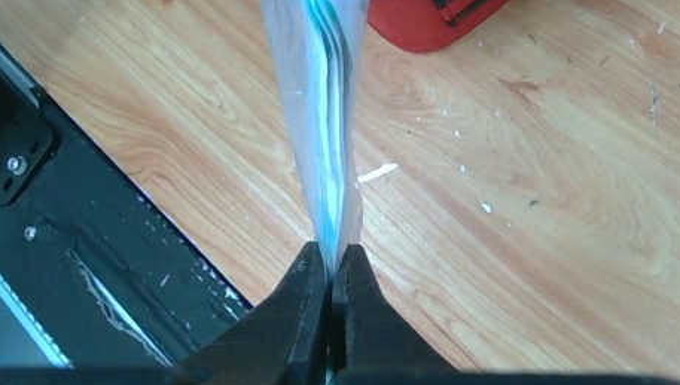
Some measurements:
(1) Which lies at a shorter distance from the camera: point column 563, row 202 or point column 197, row 40?
Solution: point column 563, row 202
(2) Distance, point column 106, row 144 to point column 369, row 170, in inches? Number only.
Solution: 7.9
(3) Are the camera and point column 2, row 180 separated by more than 8 in? Answer yes or no.
Solution: yes
(4) what is distance between point column 563, row 202 and point column 2, row 180
Report lengths in inches. Number only.
Solution: 15.7
(5) Distance between point column 229, row 138 and point column 197, row 40 please
Report lengths in inches. Number only.
Solution: 3.0
